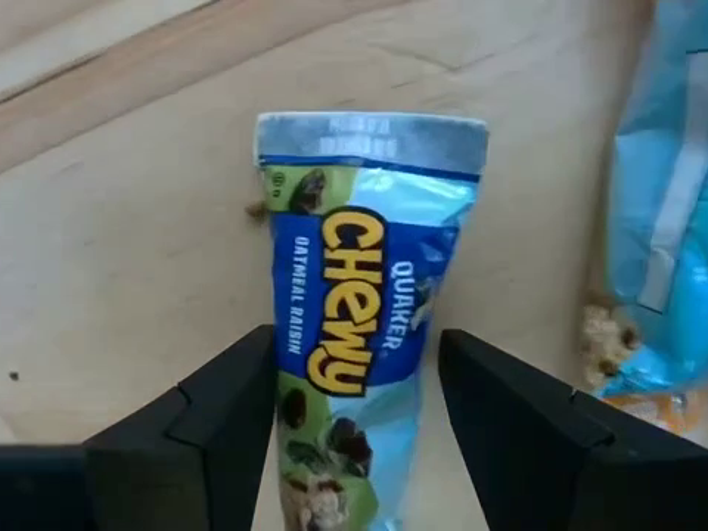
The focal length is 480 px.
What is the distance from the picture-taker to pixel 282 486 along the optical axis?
10.3 centimetres

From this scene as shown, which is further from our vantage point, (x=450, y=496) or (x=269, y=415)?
(x=450, y=496)

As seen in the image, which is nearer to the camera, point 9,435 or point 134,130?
point 134,130

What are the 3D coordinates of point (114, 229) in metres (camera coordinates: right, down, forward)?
(-0.053, -0.008, 0.103)

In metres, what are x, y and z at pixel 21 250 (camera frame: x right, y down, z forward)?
(-0.074, -0.003, 0.101)

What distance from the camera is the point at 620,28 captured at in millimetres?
101

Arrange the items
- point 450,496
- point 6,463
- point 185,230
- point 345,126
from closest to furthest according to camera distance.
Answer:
point 6,463
point 345,126
point 185,230
point 450,496

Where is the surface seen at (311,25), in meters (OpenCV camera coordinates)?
(-0.008, -0.047, 0.093)

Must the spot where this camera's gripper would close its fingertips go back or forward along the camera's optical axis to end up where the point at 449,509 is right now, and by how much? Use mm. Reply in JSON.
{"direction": "forward", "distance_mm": 33}

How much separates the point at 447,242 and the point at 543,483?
4.1 cm

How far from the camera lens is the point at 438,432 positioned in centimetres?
13.0

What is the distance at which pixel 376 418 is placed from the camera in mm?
95

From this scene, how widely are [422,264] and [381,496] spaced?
2.04 inches

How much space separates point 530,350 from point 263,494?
0.268 feet

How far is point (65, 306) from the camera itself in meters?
0.11

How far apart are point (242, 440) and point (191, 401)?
0.01m

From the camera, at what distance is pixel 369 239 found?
0.280ft

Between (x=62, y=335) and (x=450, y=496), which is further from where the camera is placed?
(x=450, y=496)

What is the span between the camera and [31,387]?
4.46 inches

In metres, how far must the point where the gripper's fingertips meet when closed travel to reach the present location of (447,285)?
0.03

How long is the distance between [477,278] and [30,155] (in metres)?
0.10

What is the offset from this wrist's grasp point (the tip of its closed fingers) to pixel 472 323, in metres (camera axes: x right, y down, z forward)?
(0.026, -0.006, 0.012)

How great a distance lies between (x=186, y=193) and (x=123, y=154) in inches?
0.59

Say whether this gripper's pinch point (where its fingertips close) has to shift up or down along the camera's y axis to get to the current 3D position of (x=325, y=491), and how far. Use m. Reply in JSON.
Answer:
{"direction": "down", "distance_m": 0.026}

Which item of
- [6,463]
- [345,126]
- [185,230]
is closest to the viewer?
[6,463]

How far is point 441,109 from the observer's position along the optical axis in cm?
10.2

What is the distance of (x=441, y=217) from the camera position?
3.36 inches
